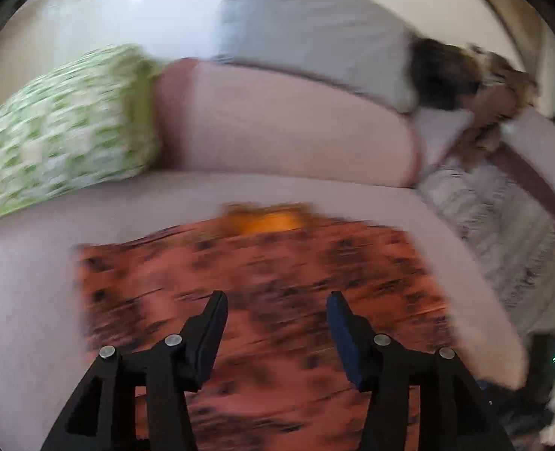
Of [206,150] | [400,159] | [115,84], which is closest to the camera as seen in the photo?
[115,84]

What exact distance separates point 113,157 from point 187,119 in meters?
0.177

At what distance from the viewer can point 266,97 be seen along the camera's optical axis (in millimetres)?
441

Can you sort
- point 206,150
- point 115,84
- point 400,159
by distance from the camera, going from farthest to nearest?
point 400,159 > point 206,150 > point 115,84

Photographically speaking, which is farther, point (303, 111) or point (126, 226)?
point (303, 111)

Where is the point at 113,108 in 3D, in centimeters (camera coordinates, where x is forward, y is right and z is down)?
(24.8, -24.4, -17.9)

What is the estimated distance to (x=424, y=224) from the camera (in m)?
0.529

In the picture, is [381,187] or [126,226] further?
[381,187]

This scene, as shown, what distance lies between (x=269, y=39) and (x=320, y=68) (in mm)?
156

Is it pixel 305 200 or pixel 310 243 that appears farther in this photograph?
pixel 305 200

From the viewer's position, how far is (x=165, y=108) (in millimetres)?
389

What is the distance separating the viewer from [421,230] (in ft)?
1.629

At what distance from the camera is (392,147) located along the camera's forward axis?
56.8cm

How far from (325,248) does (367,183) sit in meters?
0.341

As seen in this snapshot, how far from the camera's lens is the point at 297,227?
1.190 ft

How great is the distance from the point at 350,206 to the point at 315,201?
78mm

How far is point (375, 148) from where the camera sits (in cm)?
55.2

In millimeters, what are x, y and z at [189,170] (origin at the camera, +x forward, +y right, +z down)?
(450, -184, -117)

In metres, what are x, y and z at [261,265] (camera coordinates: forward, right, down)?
(0.289, -0.020, 0.050)

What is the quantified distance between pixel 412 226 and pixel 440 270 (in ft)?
0.449

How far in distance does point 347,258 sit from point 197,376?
0.306m

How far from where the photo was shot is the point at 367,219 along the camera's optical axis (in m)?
0.450

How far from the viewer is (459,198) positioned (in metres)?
0.543
